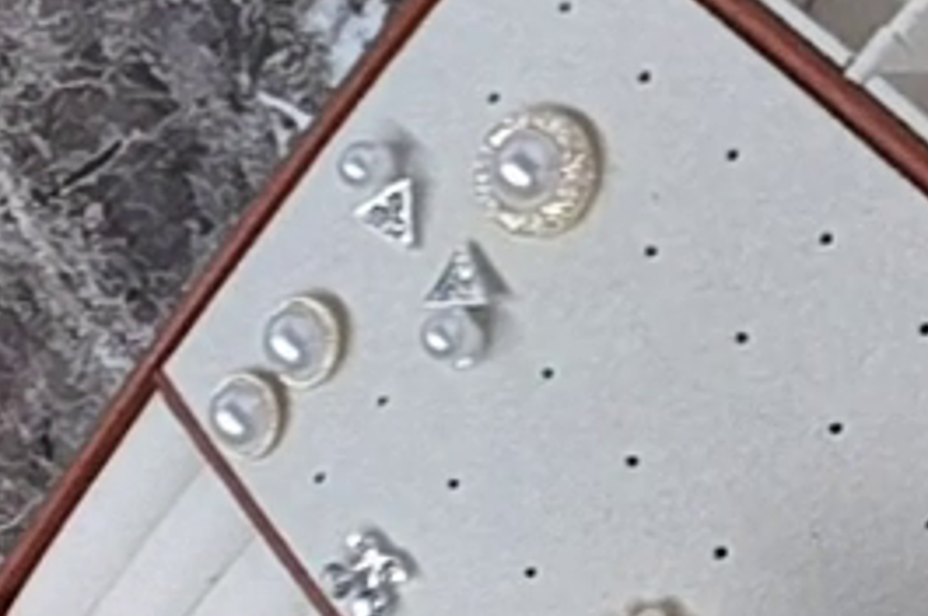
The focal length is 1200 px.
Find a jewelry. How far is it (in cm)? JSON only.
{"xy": [537, 166], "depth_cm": 13.8}
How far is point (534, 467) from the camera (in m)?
0.137
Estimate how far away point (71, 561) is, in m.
0.169
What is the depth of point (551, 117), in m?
0.139
